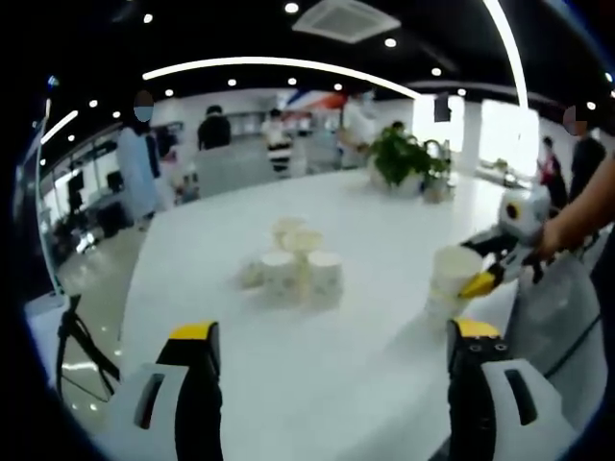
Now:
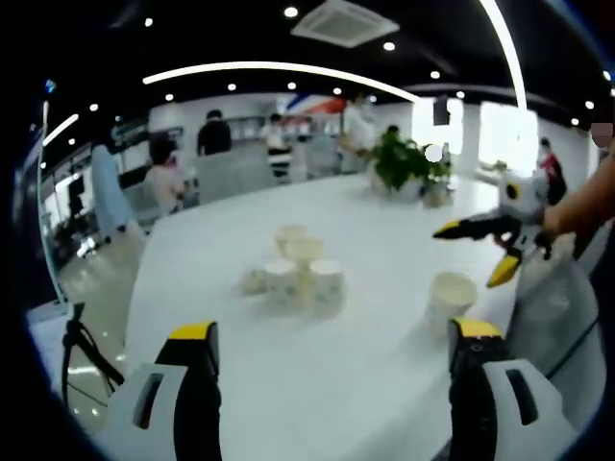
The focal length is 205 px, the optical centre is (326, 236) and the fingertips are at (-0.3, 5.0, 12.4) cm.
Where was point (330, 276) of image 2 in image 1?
[329, 268]
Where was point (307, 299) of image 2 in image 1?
[304, 290]
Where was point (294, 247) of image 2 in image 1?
[292, 238]
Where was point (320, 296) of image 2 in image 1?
[318, 288]
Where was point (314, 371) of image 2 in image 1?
[312, 364]
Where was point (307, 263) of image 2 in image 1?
[305, 255]
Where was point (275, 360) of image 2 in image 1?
[272, 353]
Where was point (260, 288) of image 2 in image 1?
[258, 280]
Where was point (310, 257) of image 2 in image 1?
[309, 249]
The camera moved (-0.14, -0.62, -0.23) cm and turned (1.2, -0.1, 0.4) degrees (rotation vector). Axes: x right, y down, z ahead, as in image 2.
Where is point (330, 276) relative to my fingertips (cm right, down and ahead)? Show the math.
Match in image 1: (329, 268)
Lens distortion: small
Corrected for the turn = (329, 268) rotated by (-1.2, 0.1, -0.4) degrees = (330, 272)
Parallax in y = 272 - 276 = -4 px, too small to triangulate
Estimated depth ~ 28.9 cm
Right of the camera ~ 0.6 cm
Down from the camera ~ 5.8 cm
Offset = (right, down, depth) - fingertips = (0.6, 5.8, 28.9) - (-0.3, 5.0, 12.4) = (0.9, 0.8, 16.5) cm
Is that point where the fingertips would close? no
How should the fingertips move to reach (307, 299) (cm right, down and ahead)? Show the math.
Match in image 1: (304, 290)
Lens distortion: small
Corrected for the turn = (304, 290) rotated by (-1.2, 0.1, -0.4) degrees = (305, 295)
Parallax in y = 295 - 299 = -4 px, too small to triangulate
Estimated depth ~ 34.0 cm
Right of the camera ~ -3.3 cm
Down from the camera ~ 10.8 cm
Offset = (right, down, depth) - fingertips = (-3.3, 10.8, 34.0) - (-0.3, 5.0, 12.4) = (-3.0, 5.8, 21.6) cm
Is that point where the fingertips would close? no
